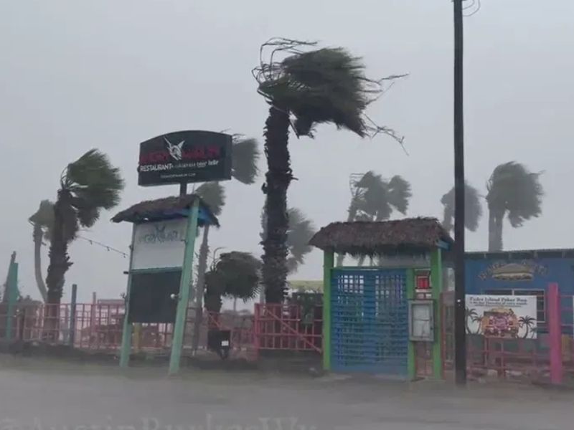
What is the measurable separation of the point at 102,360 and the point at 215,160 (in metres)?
6.69

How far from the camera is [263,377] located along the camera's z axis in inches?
761

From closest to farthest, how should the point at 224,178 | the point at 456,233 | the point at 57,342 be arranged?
the point at 456,233, the point at 224,178, the point at 57,342

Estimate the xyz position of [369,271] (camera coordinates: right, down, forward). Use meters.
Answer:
(1.84, 1.25, 18.98)

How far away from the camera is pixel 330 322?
19321mm

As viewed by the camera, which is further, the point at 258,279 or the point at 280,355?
the point at 258,279

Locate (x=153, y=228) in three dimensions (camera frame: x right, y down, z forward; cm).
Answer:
(-340, 34, 2168)

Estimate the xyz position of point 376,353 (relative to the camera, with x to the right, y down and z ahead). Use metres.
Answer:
(1.96, 3.04, 18.75)

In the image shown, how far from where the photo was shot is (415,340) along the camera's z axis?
18055 mm

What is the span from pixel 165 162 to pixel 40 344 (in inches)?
300

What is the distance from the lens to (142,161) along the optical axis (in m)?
22.7

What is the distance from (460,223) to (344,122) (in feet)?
19.2

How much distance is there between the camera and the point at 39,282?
37.2m

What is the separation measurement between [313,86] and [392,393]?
360 inches

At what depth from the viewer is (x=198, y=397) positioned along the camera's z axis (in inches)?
570

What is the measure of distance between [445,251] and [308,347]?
3957 millimetres

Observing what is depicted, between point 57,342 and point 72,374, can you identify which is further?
point 57,342

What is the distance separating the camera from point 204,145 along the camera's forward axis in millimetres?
21452

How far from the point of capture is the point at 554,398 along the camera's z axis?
15189 millimetres

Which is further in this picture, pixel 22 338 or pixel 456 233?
pixel 22 338

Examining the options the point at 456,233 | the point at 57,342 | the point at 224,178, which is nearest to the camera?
the point at 456,233

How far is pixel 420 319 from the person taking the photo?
59.2 ft

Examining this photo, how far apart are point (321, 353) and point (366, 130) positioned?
629 centimetres
